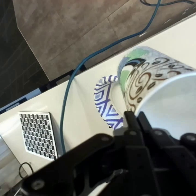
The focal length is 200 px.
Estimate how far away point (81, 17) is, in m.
1.638
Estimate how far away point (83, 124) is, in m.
0.651
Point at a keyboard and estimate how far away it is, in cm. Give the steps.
Position in the image: (38, 133)
Opposite edges: (33, 111), (43, 157)
Apparent size = √((43 - 33)² + (157 - 111)²) = 47 px
Real size ≈ 20.9 cm
Distance from the camera = focal length · real size / apparent size = 200 · 20.9 / 47 = 88.9 cm
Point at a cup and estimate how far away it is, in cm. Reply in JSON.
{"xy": [190, 103], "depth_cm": 19.3}
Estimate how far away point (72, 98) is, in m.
0.620
